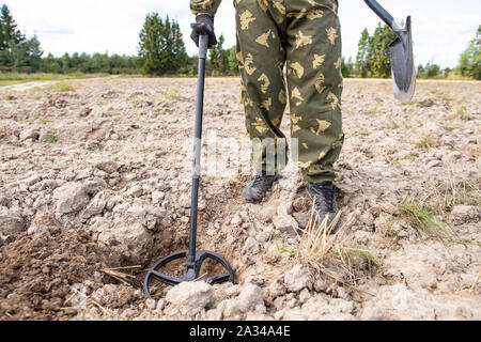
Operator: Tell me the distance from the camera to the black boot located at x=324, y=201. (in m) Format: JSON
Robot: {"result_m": 1.35}
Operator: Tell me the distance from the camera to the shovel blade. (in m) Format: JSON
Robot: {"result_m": 1.30}
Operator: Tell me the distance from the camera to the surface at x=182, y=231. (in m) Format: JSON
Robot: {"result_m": 1.36}
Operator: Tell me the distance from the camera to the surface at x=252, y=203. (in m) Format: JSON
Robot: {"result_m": 1.48}
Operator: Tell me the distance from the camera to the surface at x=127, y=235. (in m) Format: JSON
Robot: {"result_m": 1.27}
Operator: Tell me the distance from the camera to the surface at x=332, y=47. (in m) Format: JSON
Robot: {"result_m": 1.25}
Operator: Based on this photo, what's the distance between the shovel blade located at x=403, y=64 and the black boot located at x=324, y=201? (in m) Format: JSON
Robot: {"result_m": 0.53}
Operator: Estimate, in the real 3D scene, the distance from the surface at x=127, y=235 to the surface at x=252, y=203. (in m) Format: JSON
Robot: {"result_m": 0.48}
